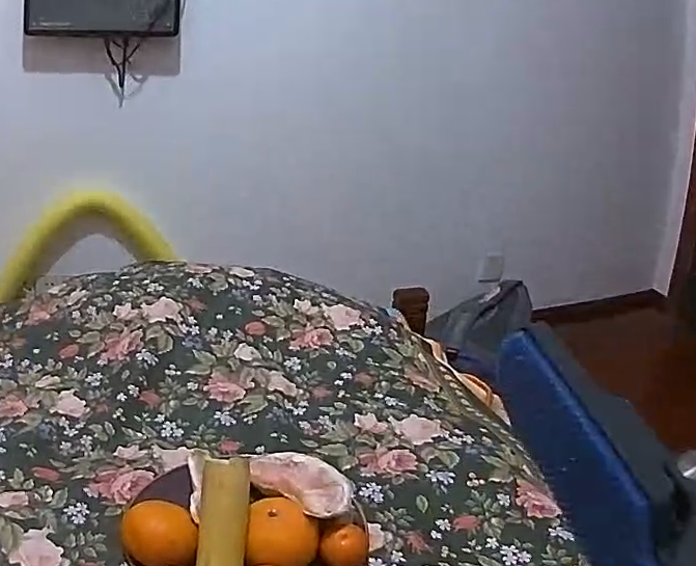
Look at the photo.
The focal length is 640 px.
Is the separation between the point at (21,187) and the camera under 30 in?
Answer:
no
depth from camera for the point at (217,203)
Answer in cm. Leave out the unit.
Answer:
173.9
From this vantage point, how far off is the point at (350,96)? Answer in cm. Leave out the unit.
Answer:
175.3
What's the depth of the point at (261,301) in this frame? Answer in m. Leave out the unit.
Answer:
0.927
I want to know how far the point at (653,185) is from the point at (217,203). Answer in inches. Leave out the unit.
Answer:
66.6
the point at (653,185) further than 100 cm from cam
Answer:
yes
